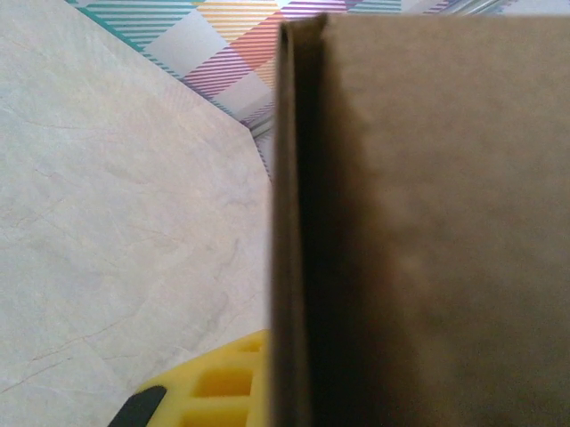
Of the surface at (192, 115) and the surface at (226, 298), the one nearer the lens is the surface at (226, 298).
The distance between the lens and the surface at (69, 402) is 17.6 cm.
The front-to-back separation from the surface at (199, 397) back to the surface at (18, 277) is 11.9 cm.
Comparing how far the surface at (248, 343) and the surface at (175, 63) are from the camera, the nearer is the surface at (248, 343).
